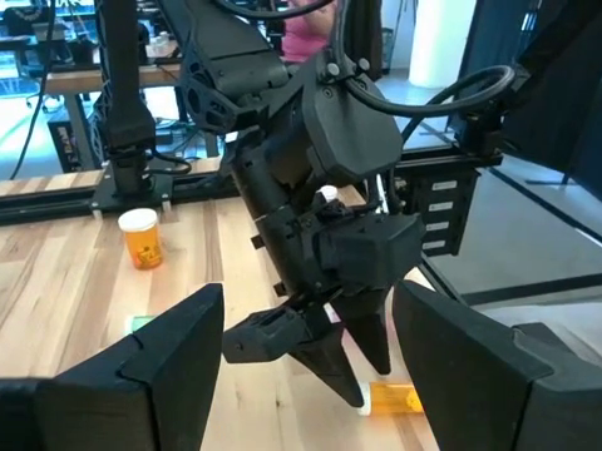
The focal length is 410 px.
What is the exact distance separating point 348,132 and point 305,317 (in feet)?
0.40

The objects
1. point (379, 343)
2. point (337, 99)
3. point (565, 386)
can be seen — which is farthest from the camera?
point (379, 343)

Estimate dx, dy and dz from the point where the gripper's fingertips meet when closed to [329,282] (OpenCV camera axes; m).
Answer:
(0.018, 0.020, 0.178)

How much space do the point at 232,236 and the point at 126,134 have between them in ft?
0.70

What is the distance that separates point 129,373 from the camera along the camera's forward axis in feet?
0.19

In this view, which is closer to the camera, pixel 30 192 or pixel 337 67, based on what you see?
pixel 337 67

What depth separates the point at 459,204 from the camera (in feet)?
2.54

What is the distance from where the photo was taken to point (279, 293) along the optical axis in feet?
1.06

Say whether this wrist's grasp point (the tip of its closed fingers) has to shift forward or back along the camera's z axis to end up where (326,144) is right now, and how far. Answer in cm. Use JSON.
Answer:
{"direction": "forward", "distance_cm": 11.8}

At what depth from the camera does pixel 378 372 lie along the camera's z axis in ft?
1.11

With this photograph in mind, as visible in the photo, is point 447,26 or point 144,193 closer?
point 144,193

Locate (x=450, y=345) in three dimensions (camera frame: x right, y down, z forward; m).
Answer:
(0.029, 0.023, 0.080)

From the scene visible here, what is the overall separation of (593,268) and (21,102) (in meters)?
4.57

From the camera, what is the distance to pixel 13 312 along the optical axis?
0.43 m

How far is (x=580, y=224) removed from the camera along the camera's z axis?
220.4 cm

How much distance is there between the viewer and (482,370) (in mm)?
71

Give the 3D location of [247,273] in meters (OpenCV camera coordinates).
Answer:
(-0.066, 0.059, 0.495)

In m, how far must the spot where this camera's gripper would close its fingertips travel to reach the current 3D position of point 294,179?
0.17

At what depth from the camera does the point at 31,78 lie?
356.8 cm

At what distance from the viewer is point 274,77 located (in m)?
0.30

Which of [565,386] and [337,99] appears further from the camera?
[337,99]

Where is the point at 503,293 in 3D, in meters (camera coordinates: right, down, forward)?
(0.839, 0.285, 1.749)

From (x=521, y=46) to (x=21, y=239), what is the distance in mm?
3007

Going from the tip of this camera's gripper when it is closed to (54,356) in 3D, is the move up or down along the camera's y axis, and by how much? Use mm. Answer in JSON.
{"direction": "down", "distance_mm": 110}

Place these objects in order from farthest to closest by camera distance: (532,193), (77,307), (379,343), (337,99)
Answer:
(532,193), (77,307), (379,343), (337,99)

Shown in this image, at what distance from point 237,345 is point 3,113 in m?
4.56

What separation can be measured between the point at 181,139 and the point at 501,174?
209.5 centimetres
